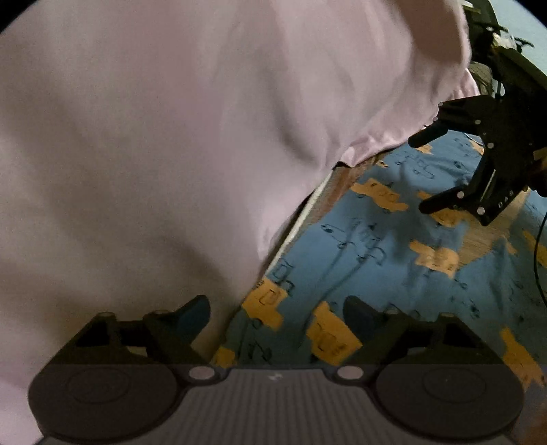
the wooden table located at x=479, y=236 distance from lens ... 242 millimeters
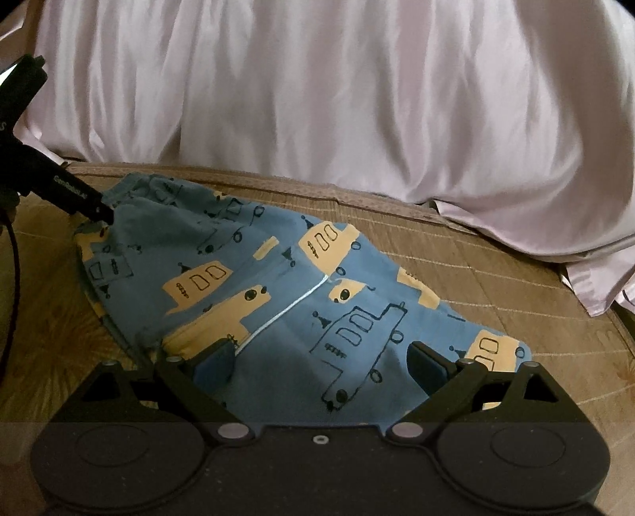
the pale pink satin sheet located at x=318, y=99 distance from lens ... 343 millimeters
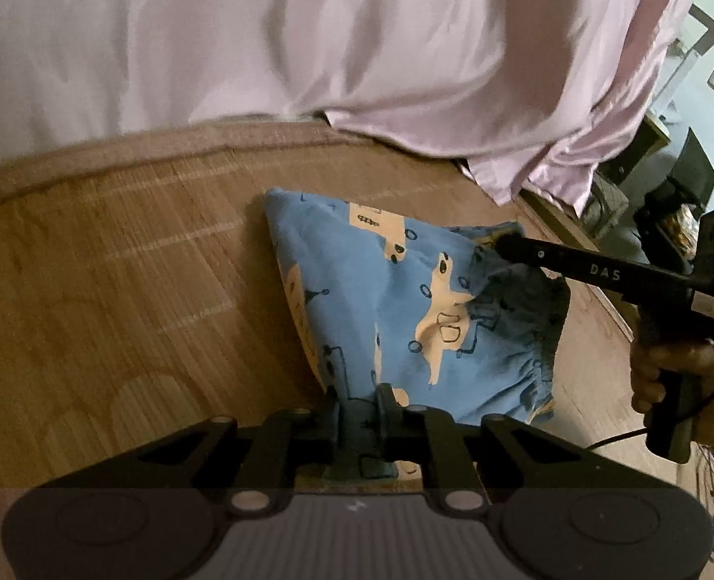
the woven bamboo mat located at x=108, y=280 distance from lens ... 188 millimeters
